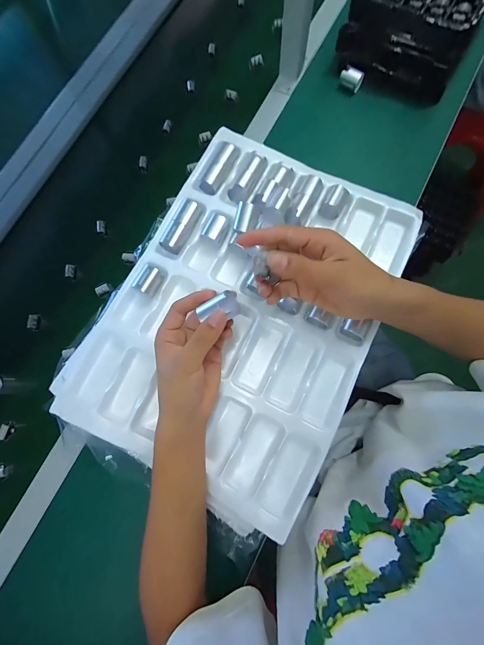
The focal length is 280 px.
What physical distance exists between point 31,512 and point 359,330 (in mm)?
540

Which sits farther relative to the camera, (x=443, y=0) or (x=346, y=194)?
(x=443, y=0)

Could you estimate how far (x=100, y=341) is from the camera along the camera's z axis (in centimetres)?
36.9

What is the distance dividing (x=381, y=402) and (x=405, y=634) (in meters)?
0.326

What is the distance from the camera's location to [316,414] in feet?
1.090

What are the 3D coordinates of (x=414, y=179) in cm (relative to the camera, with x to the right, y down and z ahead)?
(34.3, -28.4, 55.9)

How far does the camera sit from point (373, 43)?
506mm

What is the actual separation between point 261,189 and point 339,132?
35.3cm

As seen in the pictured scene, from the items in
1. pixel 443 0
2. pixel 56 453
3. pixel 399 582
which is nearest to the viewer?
pixel 399 582

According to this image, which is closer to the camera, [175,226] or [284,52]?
[175,226]

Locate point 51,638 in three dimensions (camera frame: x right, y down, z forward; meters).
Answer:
(-0.259, 0.431, 0.383)

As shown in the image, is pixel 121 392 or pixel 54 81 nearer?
pixel 121 392

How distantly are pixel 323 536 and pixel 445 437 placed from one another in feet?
0.569

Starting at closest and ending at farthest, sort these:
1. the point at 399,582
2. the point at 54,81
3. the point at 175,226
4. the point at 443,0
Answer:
the point at 399,582 → the point at 175,226 → the point at 443,0 → the point at 54,81

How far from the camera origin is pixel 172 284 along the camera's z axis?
379 millimetres

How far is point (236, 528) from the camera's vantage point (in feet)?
1.138

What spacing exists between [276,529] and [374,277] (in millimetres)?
289

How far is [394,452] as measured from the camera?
351 mm

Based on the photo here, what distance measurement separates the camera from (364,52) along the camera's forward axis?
0.517 meters

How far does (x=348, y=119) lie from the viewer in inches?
22.71

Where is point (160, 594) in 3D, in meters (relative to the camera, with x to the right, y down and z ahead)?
(-0.092, 0.309, 0.319)

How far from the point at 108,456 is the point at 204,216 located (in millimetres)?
355

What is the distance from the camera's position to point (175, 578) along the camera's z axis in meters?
0.325
